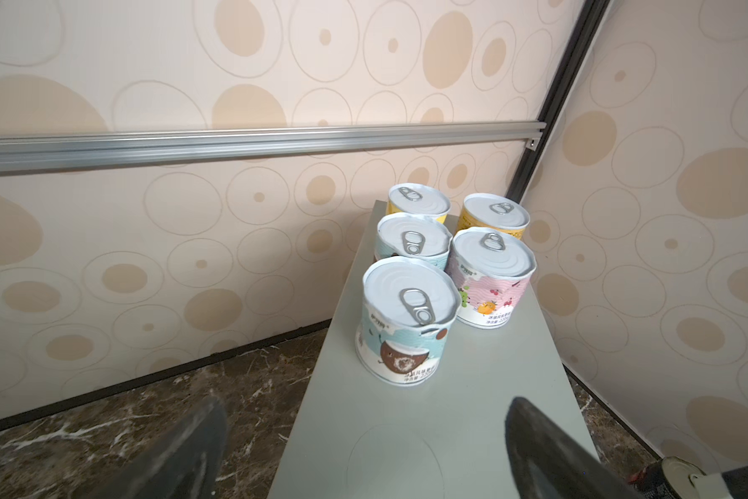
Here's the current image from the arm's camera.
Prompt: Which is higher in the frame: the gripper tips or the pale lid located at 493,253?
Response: In the frame, the pale lid located at 493,253 appears higher than the gripper tips.

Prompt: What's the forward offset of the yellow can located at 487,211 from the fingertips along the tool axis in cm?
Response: Roughly 25.3 cm ahead of the tips.

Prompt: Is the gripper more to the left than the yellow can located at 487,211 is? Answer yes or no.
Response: yes

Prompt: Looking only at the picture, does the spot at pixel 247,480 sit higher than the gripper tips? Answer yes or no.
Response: No.

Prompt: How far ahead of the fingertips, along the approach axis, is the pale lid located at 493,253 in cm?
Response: The pale lid located at 493,253 is 17.5 cm ahead.

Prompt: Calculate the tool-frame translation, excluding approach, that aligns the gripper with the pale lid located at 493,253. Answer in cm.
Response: The sideways and vertical offset from the gripper's axis to the pale lid located at 493,253 is 12.4 cm to the right and 3.2 cm down.

